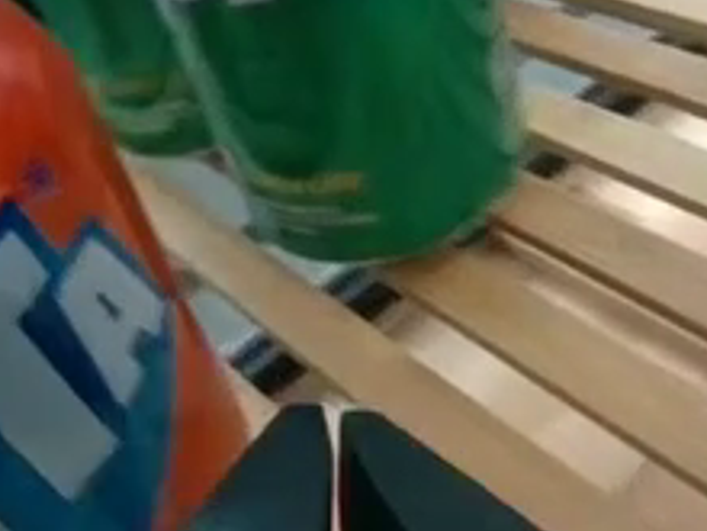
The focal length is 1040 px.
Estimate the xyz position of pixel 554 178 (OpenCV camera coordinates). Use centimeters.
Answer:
(4.5, -2.0, 24.8)

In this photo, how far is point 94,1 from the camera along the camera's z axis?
0.240m

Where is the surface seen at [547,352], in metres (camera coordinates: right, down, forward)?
(0.036, 0.016, 0.202)

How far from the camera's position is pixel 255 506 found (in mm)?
79

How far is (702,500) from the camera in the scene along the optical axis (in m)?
0.176

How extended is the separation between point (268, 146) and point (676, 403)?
0.088m

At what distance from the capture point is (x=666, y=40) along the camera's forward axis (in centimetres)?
28.0

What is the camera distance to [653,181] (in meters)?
0.230

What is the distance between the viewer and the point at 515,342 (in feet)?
0.677

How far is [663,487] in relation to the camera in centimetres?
17.9

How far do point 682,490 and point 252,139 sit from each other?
0.100 meters

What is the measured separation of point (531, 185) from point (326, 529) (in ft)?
0.554

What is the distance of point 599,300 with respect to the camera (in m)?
0.214

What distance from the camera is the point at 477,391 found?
8.18 inches

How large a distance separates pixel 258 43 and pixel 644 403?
93mm

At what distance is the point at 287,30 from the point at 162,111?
85 millimetres

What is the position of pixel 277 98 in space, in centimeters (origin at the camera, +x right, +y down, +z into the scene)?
(-1.5, -3.1, 19.4)
